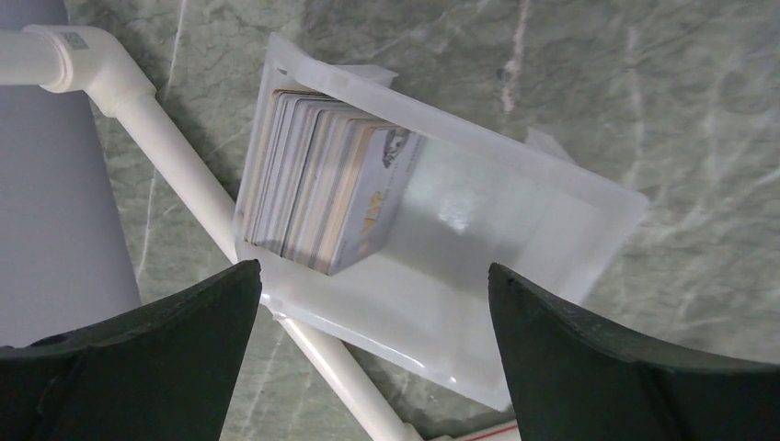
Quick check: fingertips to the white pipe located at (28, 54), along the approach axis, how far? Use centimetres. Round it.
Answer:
10 centimetres ahead.
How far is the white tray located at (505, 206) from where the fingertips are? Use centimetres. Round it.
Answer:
About 12 centimetres from the white tray.
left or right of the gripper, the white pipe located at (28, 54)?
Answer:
The answer is left.
